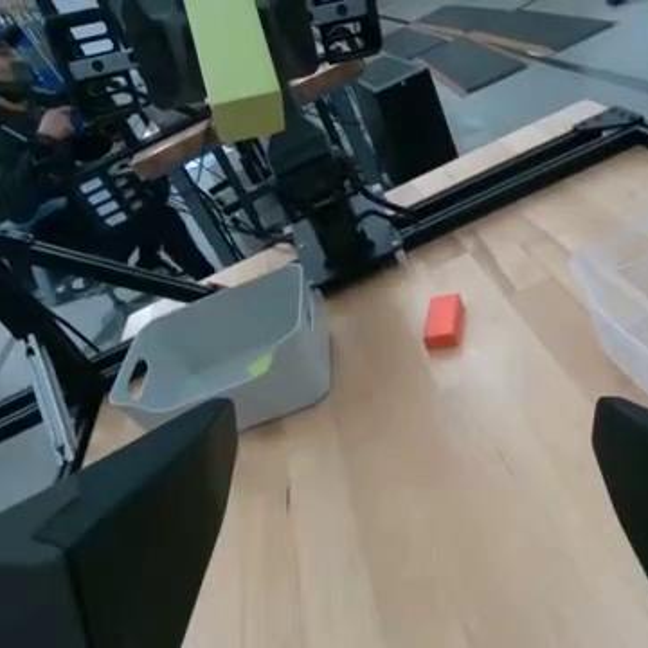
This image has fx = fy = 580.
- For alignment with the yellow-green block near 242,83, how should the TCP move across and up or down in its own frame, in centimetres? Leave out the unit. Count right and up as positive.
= -6.5, 6.2
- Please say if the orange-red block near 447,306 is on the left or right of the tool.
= right
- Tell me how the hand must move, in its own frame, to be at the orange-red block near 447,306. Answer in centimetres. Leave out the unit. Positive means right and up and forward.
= 6.1, -12.8, 42.3
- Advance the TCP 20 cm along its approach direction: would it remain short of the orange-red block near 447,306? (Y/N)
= Y
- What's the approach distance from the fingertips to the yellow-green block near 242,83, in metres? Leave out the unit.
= 0.167
